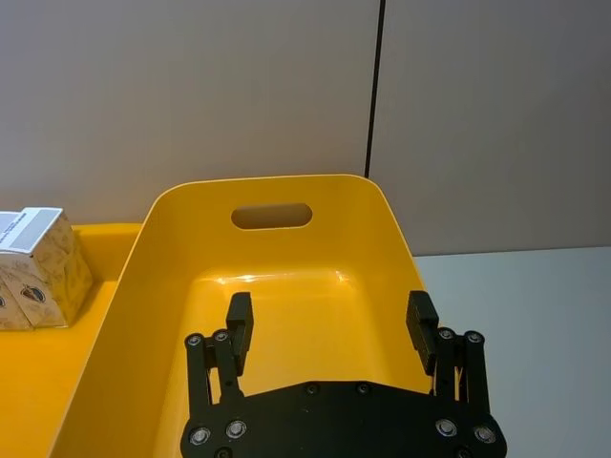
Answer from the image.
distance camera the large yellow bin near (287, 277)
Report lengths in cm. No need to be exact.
41
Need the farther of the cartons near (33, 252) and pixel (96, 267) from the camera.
pixel (96, 267)
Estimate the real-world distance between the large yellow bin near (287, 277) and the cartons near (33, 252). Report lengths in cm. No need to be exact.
23
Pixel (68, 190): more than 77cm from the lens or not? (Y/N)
N.
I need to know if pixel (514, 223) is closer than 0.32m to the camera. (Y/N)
N.
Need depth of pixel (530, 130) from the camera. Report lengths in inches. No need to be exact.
14
